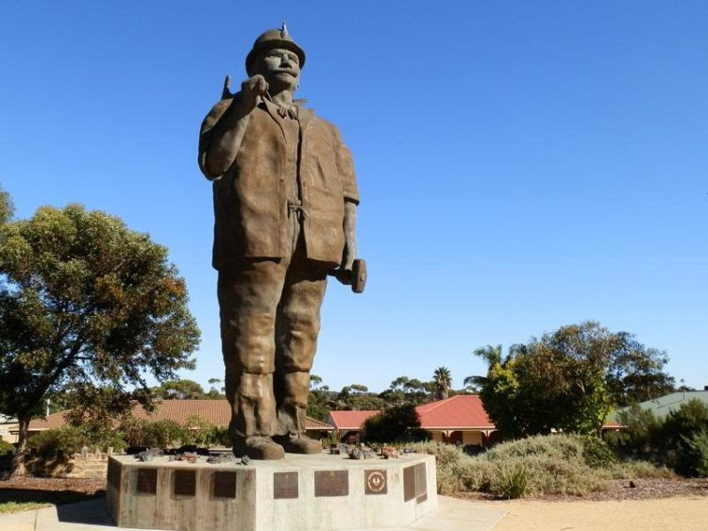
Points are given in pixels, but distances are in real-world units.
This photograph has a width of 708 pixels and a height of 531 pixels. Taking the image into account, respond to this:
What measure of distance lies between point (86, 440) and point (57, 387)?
10.6ft

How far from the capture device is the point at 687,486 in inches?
413

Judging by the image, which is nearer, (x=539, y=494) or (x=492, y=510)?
(x=492, y=510)

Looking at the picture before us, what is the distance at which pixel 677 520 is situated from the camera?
6.39 metres

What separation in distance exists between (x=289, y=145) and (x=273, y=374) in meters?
2.30

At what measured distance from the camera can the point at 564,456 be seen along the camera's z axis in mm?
11641

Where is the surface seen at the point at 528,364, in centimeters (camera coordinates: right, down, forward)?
(759, 432, 2667)

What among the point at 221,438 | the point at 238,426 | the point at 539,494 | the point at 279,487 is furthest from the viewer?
the point at 221,438

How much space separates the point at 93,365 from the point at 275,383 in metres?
10.9

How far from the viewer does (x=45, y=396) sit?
15234mm

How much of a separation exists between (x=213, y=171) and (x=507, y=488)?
230 inches

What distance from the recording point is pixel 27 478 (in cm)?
1455

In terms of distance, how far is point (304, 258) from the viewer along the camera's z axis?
238 inches

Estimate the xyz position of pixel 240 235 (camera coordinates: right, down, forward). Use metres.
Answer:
(-1.05, -0.28, 5.65)

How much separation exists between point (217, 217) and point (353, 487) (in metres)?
2.81

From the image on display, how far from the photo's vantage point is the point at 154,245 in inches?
637

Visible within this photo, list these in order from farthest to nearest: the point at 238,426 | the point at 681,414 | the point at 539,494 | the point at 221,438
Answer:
1. the point at 221,438
2. the point at 681,414
3. the point at 539,494
4. the point at 238,426

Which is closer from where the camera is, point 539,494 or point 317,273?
point 317,273

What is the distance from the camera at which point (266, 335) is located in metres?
5.65

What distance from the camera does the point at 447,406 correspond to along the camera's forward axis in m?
40.1

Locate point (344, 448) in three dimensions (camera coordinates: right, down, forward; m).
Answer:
(-0.11, 1.94, 6.50)

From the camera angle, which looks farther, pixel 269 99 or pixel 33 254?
pixel 33 254

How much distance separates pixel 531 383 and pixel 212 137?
23.6 metres
